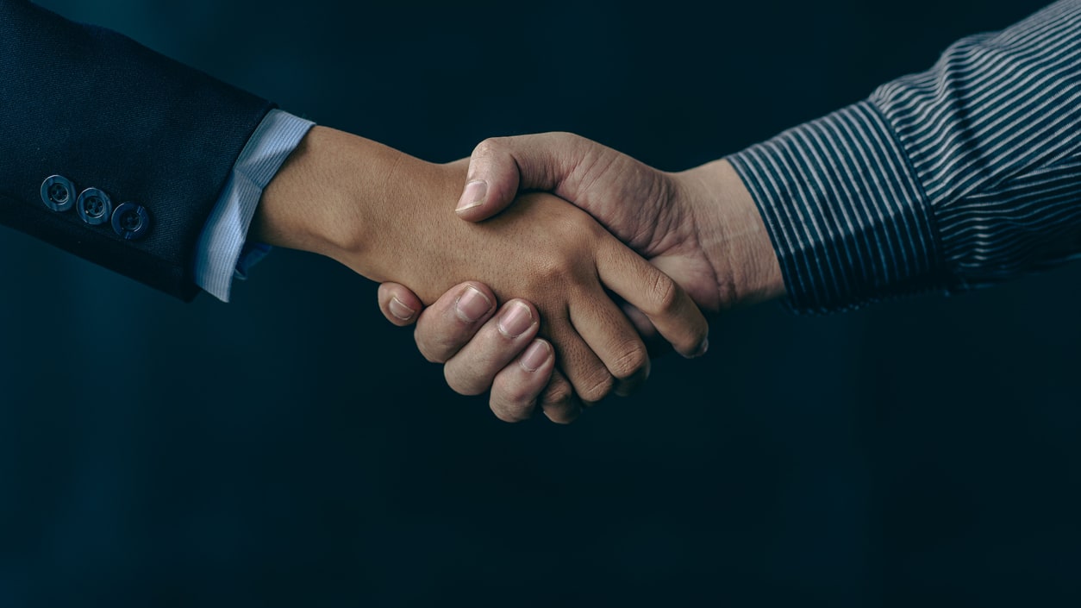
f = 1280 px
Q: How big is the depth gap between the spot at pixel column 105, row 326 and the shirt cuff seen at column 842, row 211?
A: Approximately 15.3 cm.
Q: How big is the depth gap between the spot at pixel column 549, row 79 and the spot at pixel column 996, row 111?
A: Approximately 21.4 cm.
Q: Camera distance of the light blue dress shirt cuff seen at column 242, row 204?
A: Approximately 57.3 cm.
